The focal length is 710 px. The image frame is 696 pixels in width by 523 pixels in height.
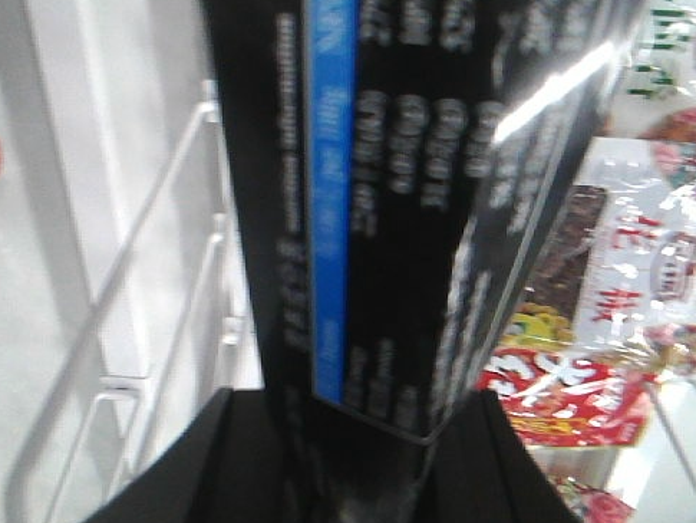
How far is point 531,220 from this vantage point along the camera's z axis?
6.3cm

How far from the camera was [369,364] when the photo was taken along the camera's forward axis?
2.69 inches

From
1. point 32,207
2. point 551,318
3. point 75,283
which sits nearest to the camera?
point 551,318

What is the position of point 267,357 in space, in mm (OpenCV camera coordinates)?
(-9, 10, 76)

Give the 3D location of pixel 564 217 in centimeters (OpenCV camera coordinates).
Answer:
(10.8, -2.2, 35.1)

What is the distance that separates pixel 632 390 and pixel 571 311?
5.94 inches

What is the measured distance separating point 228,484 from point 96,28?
14.48 inches

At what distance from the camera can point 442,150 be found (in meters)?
0.055

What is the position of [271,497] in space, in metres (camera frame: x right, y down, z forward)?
(-0.010, 0.030, 0.089)

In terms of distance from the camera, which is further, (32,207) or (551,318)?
(32,207)

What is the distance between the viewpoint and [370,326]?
0.065 meters

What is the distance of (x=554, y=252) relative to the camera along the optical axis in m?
0.362

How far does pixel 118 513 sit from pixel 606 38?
6.8 centimetres

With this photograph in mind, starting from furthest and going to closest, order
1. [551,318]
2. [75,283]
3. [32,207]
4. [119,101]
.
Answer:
[75,283] > [32,207] > [119,101] > [551,318]

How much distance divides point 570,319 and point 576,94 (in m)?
0.346

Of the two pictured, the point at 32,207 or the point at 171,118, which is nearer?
the point at 171,118

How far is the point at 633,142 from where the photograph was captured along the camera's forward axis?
334 millimetres

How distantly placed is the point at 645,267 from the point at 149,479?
334 mm

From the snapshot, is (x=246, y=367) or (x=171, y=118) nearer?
(x=171, y=118)

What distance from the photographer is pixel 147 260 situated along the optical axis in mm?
501

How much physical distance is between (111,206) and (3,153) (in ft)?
0.249

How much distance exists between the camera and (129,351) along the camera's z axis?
0.526 meters

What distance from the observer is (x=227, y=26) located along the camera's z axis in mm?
55
